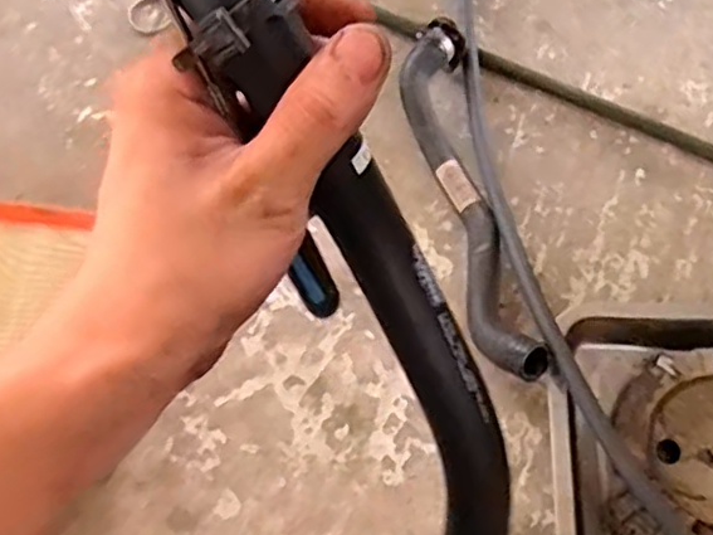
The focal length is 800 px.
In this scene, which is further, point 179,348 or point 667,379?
point 667,379

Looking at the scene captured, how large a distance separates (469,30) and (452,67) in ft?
0.137

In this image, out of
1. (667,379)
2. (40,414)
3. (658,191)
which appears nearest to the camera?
(40,414)

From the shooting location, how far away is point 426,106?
0.736 metres

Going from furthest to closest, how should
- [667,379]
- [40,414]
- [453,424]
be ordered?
1. [667,379]
2. [453,424]
3. [40,414]

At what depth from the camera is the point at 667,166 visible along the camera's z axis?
75.6 cm

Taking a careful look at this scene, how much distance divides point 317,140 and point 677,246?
0.577 metres

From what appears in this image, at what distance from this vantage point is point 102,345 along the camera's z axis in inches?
8.91

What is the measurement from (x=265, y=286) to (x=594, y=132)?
2.007 feet

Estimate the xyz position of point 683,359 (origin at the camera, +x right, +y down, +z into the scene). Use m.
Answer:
(0.265, 0.074, 0.639)

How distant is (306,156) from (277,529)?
0.459m

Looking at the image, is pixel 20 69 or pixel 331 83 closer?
pixel 331 83

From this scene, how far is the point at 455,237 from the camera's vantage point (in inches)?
28.57

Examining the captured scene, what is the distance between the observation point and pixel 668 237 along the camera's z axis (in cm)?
72.2

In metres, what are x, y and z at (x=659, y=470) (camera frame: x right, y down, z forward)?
(0.236, 0.158, 0.613)

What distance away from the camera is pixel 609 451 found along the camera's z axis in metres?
0.621

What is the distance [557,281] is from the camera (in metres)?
0.705

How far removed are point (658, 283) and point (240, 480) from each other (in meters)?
0.396

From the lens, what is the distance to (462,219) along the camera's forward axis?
70.7 cm

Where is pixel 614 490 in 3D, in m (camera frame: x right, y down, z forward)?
(0.200, 0.173, 0.610)

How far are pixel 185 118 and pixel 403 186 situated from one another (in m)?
0.519

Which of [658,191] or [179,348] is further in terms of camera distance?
[658,191]

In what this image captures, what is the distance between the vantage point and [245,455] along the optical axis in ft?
2.110
